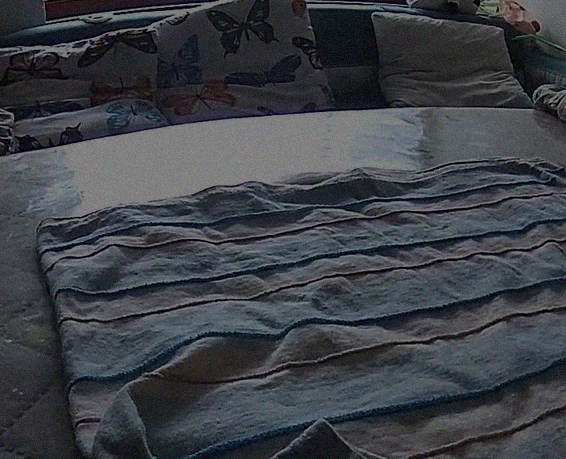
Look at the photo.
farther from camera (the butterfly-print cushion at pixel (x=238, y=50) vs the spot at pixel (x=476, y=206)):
the butterfly-print cushion at pixel (x=238, y=50)
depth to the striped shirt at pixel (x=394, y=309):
0.284 meters
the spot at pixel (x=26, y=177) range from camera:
0.475 meters
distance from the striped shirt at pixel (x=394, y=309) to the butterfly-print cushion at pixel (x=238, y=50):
1.778 meters
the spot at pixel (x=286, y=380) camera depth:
0.227 meters
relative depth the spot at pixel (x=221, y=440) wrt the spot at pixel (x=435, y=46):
-1.969 meters
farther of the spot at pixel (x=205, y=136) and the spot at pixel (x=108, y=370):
the spot at pixel (x=205, y=136)
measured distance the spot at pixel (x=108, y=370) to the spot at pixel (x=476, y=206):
0.292 meters
